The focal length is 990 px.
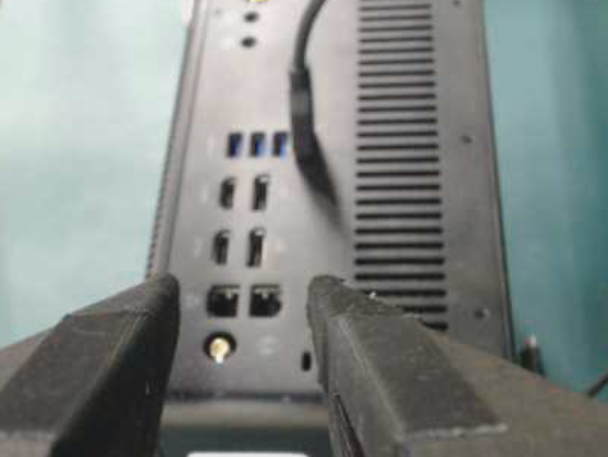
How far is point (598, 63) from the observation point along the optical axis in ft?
1.996

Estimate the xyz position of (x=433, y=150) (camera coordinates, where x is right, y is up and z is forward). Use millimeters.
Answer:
(45, 27, 349)

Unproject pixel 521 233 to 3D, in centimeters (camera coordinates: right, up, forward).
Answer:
(11.5, -0.3, 53.5)

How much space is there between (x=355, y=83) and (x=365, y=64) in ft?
0.033

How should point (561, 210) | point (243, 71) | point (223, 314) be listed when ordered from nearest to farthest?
point (223, 314) → point (243, 71) → point (561, 210)

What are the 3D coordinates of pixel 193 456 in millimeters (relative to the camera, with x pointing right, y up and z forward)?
(-36, -74, 316)

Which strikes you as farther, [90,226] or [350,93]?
[90,226]

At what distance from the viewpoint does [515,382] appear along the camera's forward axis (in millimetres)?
99

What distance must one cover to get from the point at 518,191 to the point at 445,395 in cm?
47.1

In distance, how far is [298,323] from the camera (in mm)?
307

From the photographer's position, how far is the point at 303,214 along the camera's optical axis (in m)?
0.334

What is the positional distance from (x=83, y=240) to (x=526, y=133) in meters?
0.261

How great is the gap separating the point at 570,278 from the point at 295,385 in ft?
0.851

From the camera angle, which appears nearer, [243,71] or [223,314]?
[223,314]

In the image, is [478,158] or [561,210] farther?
[561,210]

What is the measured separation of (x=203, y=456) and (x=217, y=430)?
1.8 centimetres

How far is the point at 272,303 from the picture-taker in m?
0.318

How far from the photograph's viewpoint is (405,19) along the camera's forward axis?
38.7 centimetres

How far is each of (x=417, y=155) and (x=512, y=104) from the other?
0.266m

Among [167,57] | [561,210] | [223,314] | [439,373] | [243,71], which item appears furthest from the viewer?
[167,57]

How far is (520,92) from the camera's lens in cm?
60.0

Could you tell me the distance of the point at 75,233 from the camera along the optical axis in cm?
56.9

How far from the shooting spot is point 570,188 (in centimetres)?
54.9
